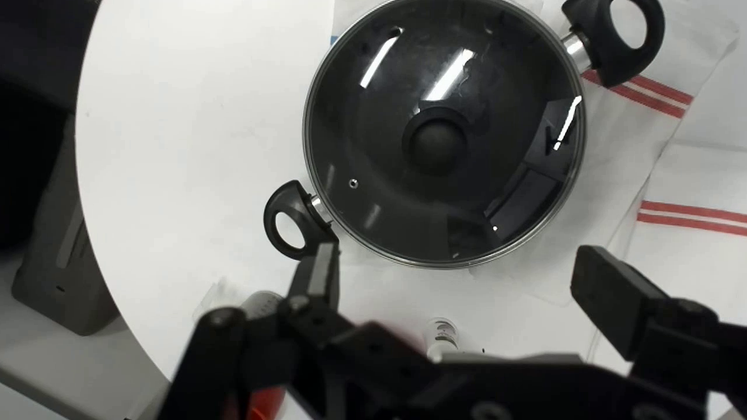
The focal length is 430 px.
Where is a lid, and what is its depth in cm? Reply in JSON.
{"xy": [444, 127], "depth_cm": 33.3}
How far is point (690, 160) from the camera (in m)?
0.464
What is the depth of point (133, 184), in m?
0.579
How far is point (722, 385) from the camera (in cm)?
11.6
